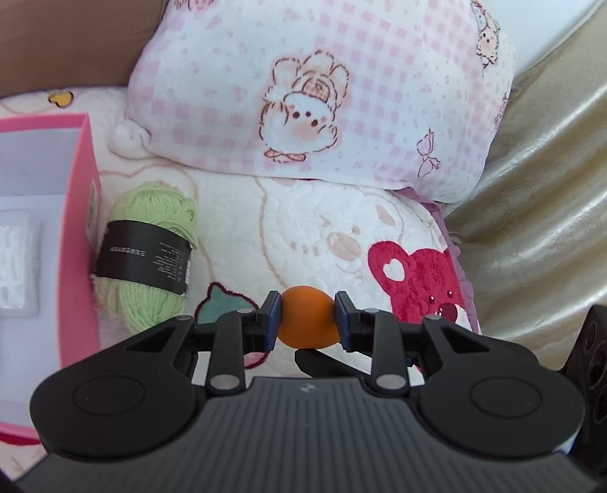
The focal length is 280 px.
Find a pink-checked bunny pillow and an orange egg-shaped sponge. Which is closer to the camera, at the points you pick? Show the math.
Pink-checked bunny pillow: pixel (390, 94), depth ~ 31.7 cm
Orange egg-shaped sponge: pixel (308, 325), depth ~ 13.3 cm
Depths: 13.3 < 31.7
Closer to the camera: orange egg-shaped sponge
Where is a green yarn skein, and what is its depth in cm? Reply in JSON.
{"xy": [140, 305], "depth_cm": 15.7}
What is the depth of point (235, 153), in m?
0.285
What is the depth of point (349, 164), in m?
0.352
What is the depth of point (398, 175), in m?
0.395
